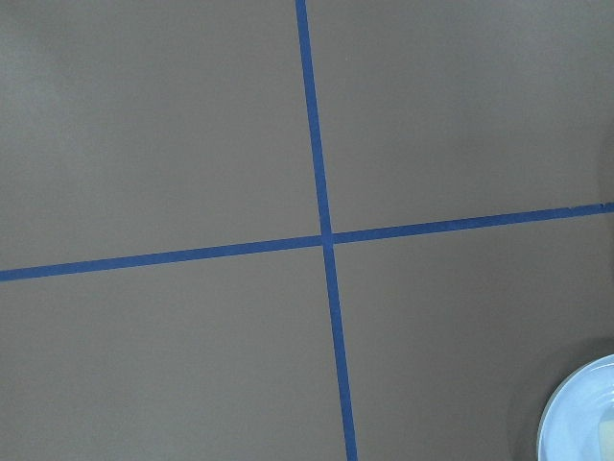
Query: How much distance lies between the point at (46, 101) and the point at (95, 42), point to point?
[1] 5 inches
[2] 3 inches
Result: [2]
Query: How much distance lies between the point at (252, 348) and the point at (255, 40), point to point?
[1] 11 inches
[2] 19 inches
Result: [1]
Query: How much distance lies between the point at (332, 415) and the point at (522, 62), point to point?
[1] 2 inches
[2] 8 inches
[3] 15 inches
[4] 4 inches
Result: [3]
